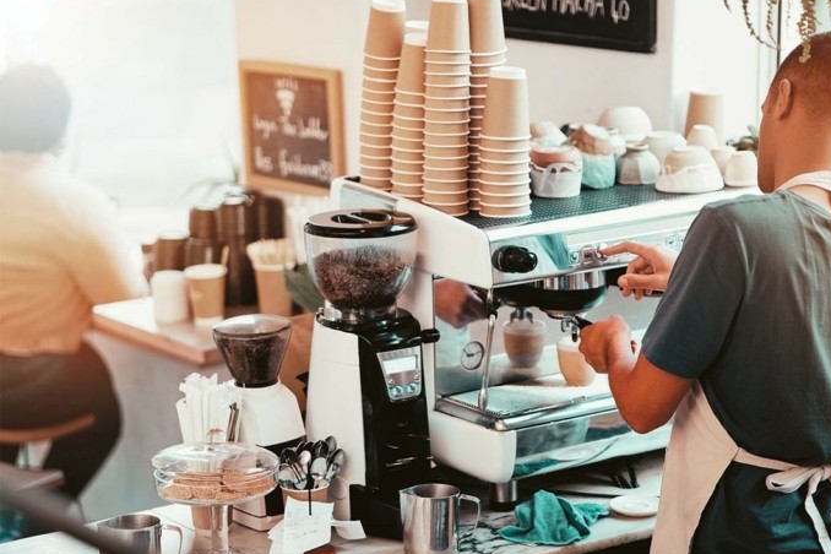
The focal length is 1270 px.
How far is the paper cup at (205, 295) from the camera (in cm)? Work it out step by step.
Endpoints: (205, 263), (205, 327)
True size ≈ 22.0 cm
Apparent size = 327 − 263 = 64 px
Depth = focal length × true size ÷ apparent size = 1270 × 22.0 ÷ 64 = 436.6 cm
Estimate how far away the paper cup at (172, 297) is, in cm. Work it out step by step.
Endpoints: (167, 270), (173, 324)
True size ≈ 19.3 cm
Apparent size = √((173 − 167)² + (324 − 270)²) = 54 px
Depth = focal length × true size ÷ apparent size = 1270 × 19.3 ÷ 54 = 453.9 cm
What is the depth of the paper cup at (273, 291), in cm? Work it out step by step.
Endpoints: (272, 266), (277, 315)
True size ≈ 17.7 cm
Apparent size = √((277 − 272)² + (315 − 266)²) = 49 px
Depth = focal length × true size ÷ apparent size = 1270 × 17.7 ÷ 49 = 458.8 cm
